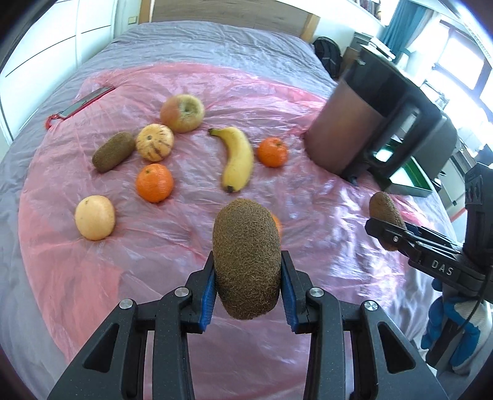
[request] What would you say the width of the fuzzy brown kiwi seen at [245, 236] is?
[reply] 3.6 cm.
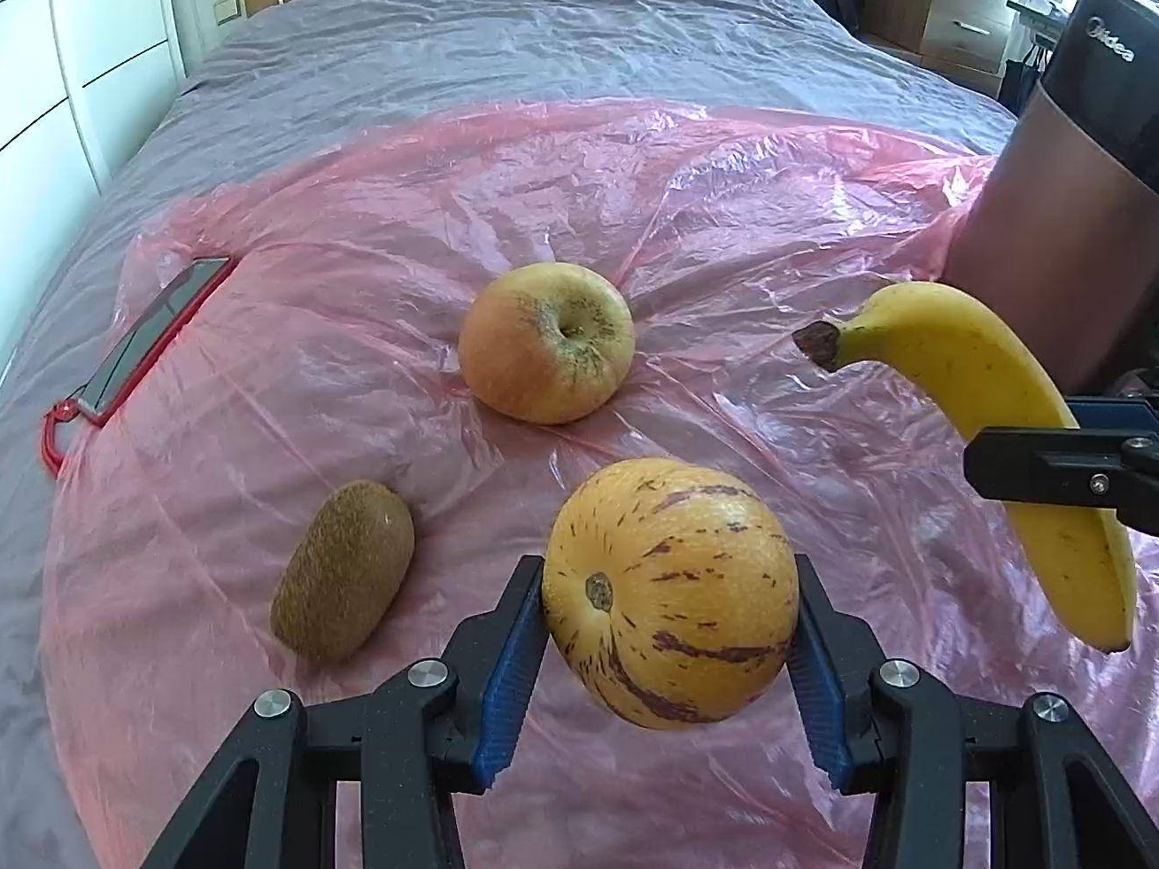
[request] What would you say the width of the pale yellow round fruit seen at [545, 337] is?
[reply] 7.2 cm.
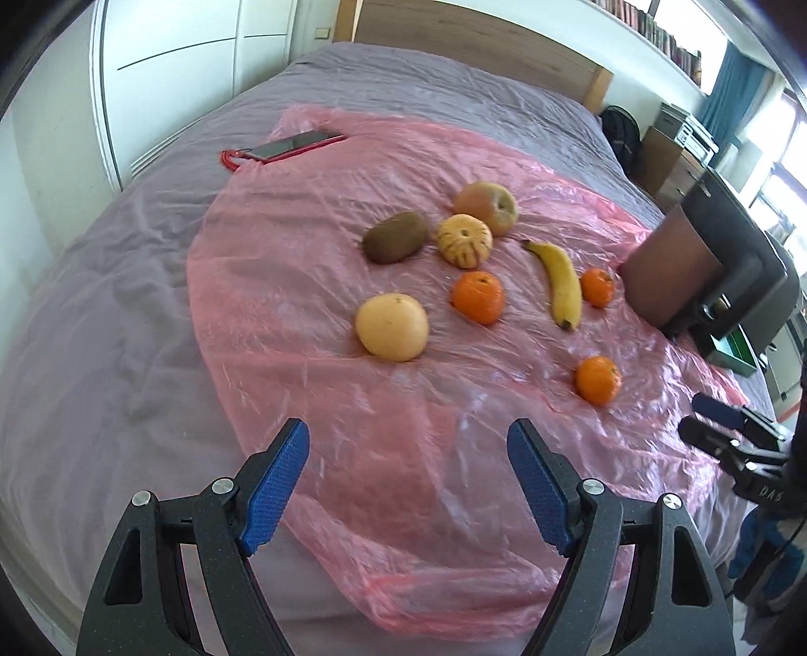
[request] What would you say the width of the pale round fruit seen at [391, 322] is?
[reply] 5.2 cm.
